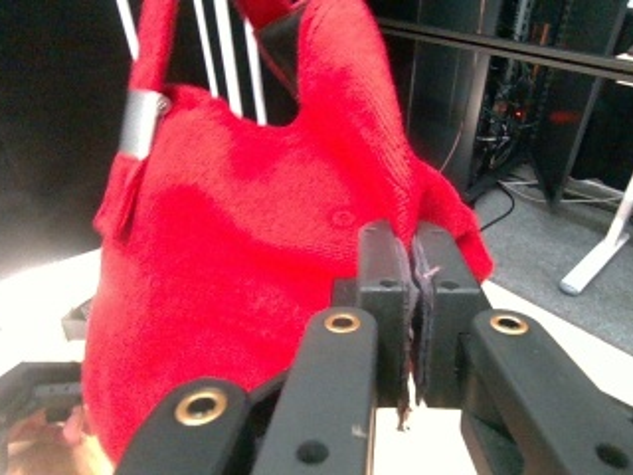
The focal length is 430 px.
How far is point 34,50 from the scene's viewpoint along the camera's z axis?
1109 millimetres

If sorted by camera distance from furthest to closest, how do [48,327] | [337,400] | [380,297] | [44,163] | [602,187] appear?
[602,187] > [44,163] > [48,327] > [380,297] > [337,400]

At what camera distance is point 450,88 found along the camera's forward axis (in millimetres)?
1584

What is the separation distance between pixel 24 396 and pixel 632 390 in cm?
58.0

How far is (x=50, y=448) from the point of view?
413mm

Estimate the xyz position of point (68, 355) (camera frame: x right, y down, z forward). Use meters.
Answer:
(-0.286, 0.137, 0.525)

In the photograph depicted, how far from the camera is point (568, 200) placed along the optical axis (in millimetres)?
1854

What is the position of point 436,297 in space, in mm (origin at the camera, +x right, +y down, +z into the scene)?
(22, 11, 76)

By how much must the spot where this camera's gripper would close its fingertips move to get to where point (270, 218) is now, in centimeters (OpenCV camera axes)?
(-3.4, -1.2, 3.0)

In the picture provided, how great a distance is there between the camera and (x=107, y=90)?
4.128 ft

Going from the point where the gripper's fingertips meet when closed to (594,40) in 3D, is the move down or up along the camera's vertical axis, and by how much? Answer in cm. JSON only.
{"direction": "up", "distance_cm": 67.9}

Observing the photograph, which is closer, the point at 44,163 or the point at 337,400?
the point at 337,400

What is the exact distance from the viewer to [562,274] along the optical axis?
149.0cm

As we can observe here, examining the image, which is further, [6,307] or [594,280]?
[594,280]

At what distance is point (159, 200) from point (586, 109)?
1.62 meters

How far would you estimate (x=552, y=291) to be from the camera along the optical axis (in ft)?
4.66

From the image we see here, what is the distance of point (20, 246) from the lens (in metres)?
1.27

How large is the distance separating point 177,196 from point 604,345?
54.5cm

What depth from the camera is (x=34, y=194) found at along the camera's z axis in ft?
4.07

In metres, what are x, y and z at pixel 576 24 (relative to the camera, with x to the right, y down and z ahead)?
(1.008, -0.826, 1.567)

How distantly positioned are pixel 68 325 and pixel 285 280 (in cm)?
50.0

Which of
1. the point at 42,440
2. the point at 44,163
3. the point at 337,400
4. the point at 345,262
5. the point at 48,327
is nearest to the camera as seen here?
the point at 337,400

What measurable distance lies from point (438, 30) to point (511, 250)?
0.88 meters

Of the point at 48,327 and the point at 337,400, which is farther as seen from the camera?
the point at 48,327

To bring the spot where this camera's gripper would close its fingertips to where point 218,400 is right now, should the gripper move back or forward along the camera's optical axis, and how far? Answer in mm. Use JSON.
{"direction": "back", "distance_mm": 53}

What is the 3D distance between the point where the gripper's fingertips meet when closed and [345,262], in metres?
0.02

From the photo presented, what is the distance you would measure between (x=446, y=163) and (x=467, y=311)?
1764 millimetres
